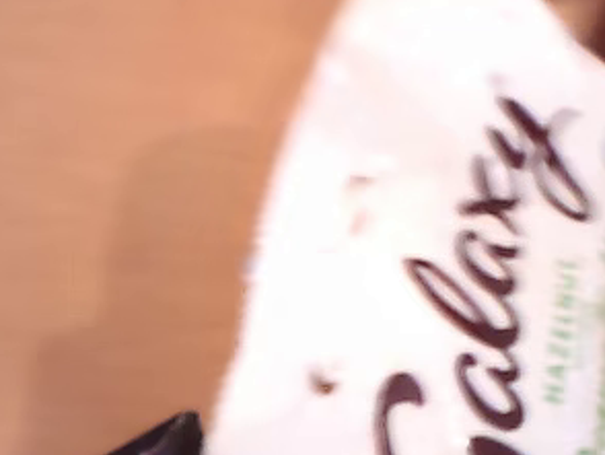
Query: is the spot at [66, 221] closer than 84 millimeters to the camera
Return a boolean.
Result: false
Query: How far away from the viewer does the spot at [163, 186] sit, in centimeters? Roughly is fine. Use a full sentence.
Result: Looking through the camera, the spot at [163, 186] is about 16 centimeters away.
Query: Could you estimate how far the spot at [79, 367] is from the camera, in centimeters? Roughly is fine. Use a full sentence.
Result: From where the picture was taken, the spot at [79, 367] is about 15 centimeters away.
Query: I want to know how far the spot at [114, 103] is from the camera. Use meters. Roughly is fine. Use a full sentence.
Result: The spot at [114, 103] appears at a camera distance of 0.16 meters.
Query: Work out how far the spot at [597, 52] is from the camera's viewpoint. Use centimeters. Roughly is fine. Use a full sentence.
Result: Relative to the camera, the spot at [597, 52] sits at a depth of 19 centimeters.
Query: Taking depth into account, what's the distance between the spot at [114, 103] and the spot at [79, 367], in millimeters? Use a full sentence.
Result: Between the spot at [114, 103] and the spot at [79, 367], the distance is 43 millimeters.
